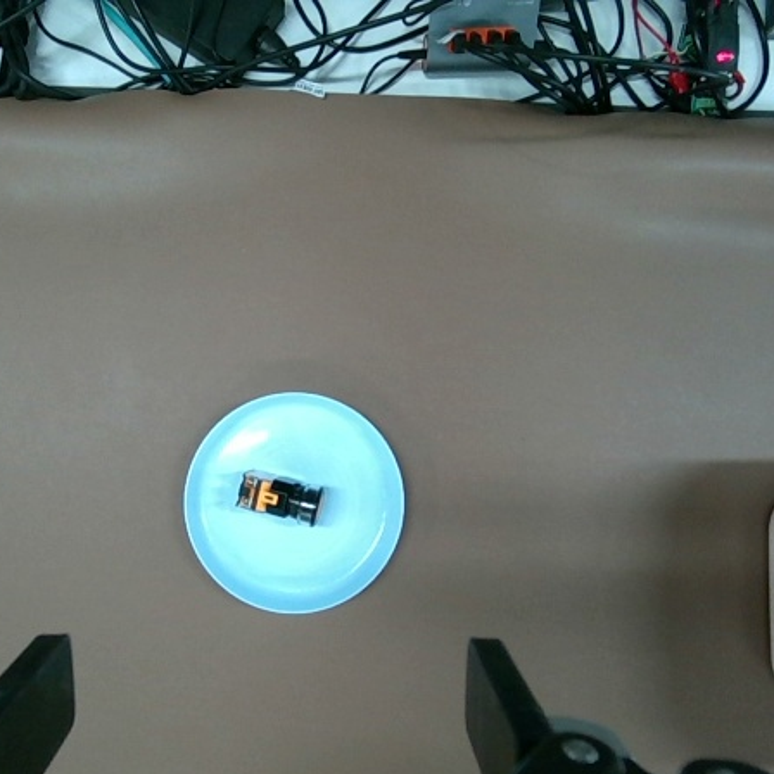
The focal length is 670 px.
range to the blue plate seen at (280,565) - 58 cm
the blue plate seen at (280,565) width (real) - 18 cm
